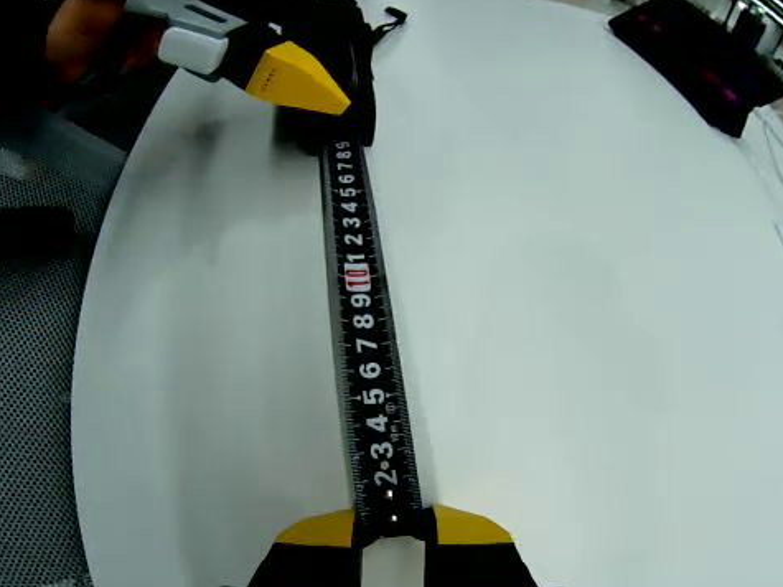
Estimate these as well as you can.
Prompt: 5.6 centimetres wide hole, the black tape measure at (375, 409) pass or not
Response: Yes.

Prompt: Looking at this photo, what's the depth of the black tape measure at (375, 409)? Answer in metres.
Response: 0.118 metres.

